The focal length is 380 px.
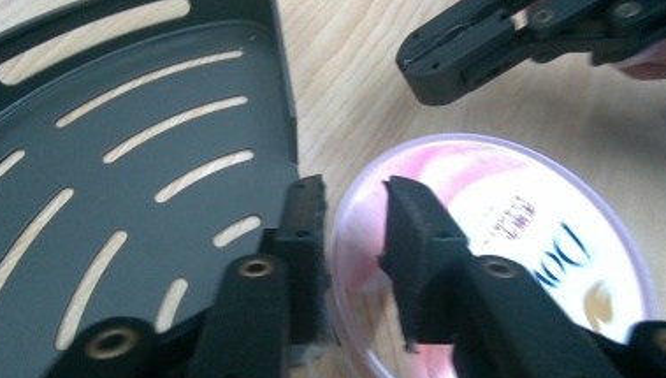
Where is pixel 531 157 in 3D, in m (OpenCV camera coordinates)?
(0.069, -0.011, 0.136)

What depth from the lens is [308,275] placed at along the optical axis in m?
0.08

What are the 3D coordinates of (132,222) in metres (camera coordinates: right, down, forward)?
(-0.100, 0.017, 0.185)

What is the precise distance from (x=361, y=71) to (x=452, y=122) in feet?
0.22

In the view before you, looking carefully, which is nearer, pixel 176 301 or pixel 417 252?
pixel 417 252

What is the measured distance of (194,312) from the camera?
0.17m

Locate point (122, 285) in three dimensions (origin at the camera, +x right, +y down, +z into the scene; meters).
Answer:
(-0.097, 0.044, 0.170)

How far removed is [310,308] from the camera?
0.08 metres

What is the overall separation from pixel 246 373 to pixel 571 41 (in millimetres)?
143

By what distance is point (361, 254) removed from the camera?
0.10 meters

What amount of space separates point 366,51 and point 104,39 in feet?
0.58

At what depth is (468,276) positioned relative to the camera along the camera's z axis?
69 millimetres

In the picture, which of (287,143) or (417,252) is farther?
(287,143)

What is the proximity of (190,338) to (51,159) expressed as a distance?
190 millimetres

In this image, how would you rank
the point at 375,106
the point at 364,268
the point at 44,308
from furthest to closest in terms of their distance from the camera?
the point at 375,106, the point at 44,308, the point at 364,268

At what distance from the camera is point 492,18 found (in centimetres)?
13.6

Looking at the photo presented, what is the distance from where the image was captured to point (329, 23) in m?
0.27

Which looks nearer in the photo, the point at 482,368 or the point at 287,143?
the point at 482,368

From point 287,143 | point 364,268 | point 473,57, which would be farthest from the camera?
point 287,143

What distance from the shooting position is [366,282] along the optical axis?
95mm

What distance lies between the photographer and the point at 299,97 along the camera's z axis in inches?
9.25

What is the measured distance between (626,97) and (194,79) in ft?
0.91

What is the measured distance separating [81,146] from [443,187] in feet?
0.63
